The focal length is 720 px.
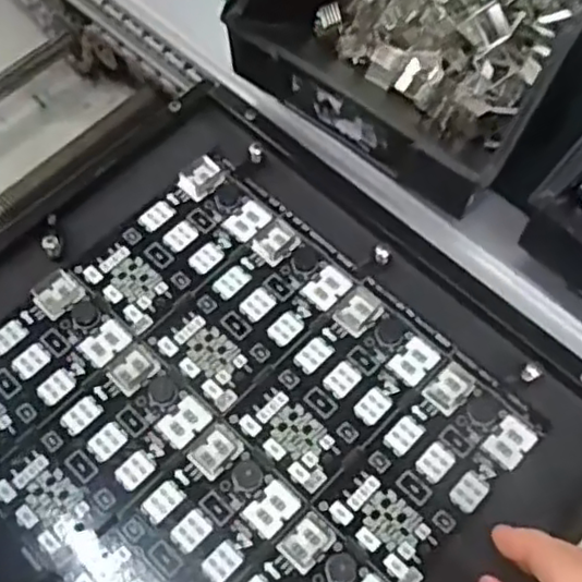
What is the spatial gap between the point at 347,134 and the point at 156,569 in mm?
221

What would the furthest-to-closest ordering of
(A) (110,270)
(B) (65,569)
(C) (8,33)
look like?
(C) (8,33)
(A) (110,270)
(B) (65,569)

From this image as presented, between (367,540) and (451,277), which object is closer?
(367,540)

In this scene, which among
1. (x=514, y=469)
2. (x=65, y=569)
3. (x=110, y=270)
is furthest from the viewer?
(x=110, y=270)

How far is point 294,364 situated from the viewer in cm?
34.8

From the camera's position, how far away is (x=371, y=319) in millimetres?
360

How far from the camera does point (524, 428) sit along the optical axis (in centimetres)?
34.1

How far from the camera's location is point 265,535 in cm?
31.0

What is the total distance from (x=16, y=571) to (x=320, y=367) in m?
0.164

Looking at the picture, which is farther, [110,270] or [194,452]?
[110,270]

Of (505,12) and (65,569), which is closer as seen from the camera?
(65,569)

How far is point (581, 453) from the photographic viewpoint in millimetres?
335

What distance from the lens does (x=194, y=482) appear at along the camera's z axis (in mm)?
318

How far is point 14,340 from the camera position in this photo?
0.346 metres

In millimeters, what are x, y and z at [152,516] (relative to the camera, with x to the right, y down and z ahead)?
(-63, 101, 311)

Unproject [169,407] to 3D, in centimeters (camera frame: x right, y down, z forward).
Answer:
(-5.8, 5.6, 33.3)

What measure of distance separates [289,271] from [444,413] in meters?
0.103

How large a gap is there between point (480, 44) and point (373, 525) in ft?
0.779

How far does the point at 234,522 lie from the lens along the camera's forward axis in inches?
12.26

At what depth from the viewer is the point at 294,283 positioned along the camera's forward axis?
368mm

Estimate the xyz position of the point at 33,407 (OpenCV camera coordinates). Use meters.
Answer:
(-0.123, 0.056, 0.329)

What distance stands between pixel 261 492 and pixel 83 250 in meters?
0.154

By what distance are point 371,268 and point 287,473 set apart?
0.113 metres
